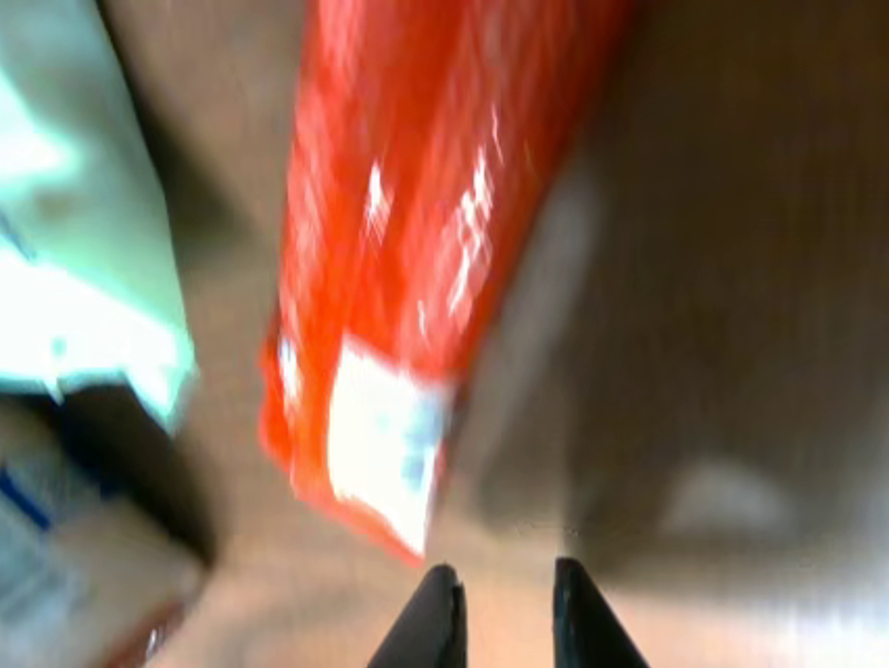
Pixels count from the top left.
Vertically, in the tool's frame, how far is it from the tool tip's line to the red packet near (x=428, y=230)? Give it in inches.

Up: 2.2 inches.

